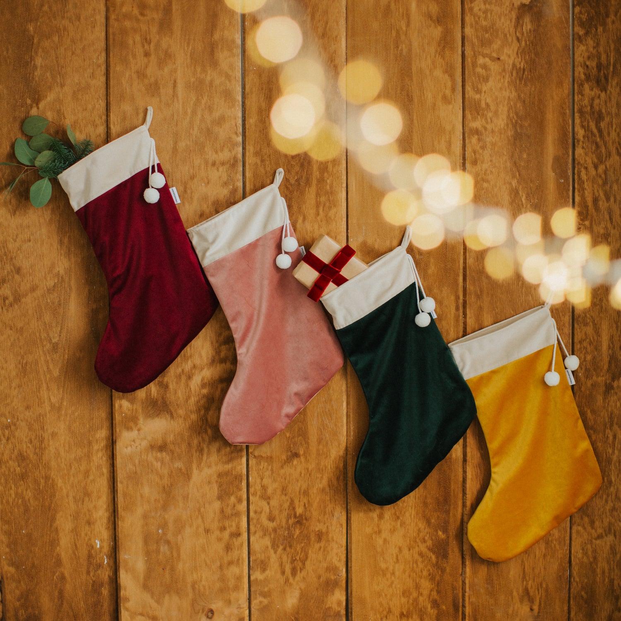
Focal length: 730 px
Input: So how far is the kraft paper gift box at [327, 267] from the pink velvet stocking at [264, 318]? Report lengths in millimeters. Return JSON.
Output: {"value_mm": 129}
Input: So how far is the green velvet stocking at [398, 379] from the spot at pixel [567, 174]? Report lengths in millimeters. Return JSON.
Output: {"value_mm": 468}
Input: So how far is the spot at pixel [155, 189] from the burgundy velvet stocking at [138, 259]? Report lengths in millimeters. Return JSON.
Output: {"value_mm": 112}
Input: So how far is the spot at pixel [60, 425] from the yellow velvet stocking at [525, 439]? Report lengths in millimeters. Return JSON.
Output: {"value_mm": 769}
